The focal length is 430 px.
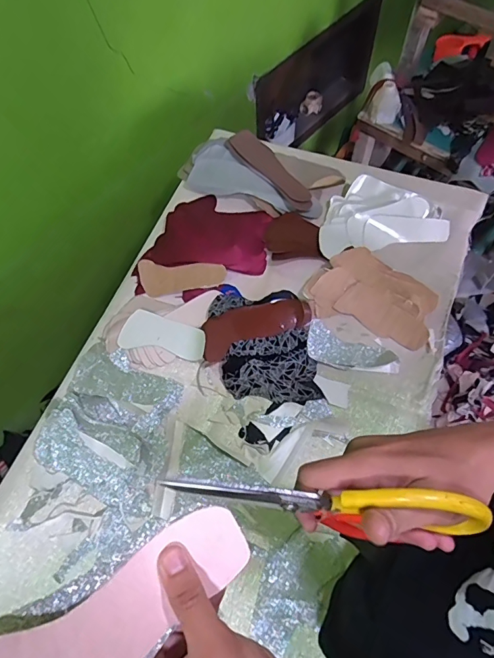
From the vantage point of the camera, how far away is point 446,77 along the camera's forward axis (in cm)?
112.4

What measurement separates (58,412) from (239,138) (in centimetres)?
67.5

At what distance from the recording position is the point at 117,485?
0.666 meters

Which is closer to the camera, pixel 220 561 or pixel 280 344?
pixel 220 561

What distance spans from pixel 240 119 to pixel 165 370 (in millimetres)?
910

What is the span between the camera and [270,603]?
23.62 inches

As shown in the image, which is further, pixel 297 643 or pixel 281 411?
pixel 281 411

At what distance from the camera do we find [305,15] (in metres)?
1.208

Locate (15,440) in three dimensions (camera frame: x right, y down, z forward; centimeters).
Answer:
(-78.3, 37.8, 145.8)

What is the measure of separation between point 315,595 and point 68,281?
109.3cm

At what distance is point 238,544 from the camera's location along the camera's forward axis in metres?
0.269

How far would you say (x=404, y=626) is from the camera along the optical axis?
0.362 meters

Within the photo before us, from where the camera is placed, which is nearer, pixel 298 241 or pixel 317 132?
pixel 298 241

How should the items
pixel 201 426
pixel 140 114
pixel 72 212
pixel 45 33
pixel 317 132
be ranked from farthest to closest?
pixel 317 132, pixel 72 212, pixel 140 114, pixel 45 33, pixel 201 426

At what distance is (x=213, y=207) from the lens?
0.913 metres

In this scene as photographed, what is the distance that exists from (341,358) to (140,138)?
772 mm

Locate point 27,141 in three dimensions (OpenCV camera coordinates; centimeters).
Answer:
(-49.0, -41.9, 96.1)

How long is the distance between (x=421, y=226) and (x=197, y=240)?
44.5 centimetres

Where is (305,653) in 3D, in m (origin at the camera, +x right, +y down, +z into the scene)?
(0.078, 0.433, 0.574)

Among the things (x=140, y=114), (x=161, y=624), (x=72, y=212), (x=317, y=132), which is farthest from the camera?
(x=317, y=132)

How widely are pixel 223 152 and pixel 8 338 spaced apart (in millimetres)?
835

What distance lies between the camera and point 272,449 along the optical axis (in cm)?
68.9

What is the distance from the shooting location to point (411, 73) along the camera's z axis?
1.234 metres
